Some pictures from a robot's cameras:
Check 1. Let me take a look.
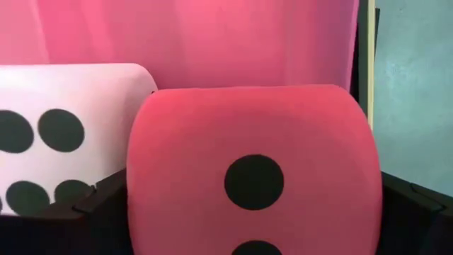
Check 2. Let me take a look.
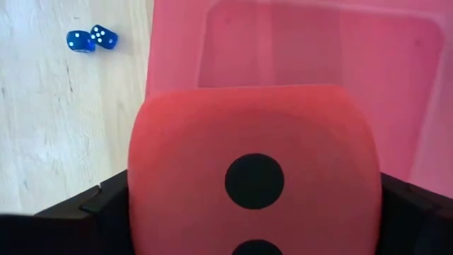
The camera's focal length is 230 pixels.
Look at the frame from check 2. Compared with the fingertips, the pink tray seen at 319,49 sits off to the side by 57 millimeters to the right.
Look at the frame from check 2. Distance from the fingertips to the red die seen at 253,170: 47 millimeters.
